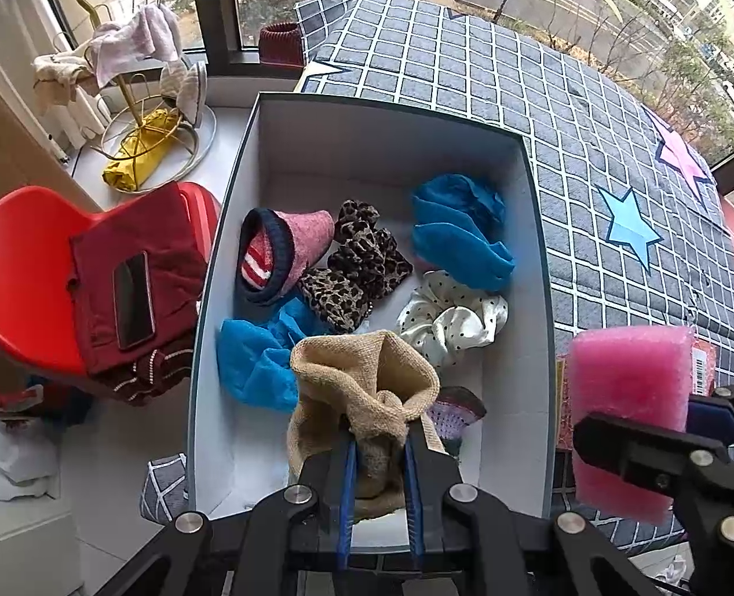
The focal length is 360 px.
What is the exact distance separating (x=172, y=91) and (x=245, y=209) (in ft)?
2.947

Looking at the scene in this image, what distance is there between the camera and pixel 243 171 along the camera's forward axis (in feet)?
0.722

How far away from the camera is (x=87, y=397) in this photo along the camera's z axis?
2.254 ft

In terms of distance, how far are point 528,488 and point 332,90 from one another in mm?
419

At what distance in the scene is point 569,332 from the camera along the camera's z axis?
1.013 ft

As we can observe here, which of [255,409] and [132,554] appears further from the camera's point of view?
[132,554]

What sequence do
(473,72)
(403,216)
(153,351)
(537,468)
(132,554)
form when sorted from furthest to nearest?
(132,554), (153,351), (473,72), (403,216), (537,468)

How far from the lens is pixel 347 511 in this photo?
2.80 inches

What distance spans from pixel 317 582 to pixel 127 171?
1.201 metres

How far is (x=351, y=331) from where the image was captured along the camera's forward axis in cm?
22.9

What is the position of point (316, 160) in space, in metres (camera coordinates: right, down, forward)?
(-0.045, -0.123, 0.298)

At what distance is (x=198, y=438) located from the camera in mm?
162

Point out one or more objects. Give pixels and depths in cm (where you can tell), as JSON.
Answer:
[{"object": "pink sock", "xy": [282, 254], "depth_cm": 22.3}, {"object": "white dotted scrunchie", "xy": [451, 318], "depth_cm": 24.7}, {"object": "tan knitted sock", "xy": [364, 387], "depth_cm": 11.2}, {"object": "red chair", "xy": [22, 277]}, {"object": "gold rack", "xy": [126, 94], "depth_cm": 65.4}, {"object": "grey checked mattress", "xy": [590, 132], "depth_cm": 40.8}]

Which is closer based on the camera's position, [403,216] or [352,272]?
[352,272]

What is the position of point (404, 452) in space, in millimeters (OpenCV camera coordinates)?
(11, 45, 96)

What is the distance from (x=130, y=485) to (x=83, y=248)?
23.38 inches

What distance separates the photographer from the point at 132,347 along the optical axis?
1.518 feet

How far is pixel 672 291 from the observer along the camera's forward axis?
35.1 centimetres
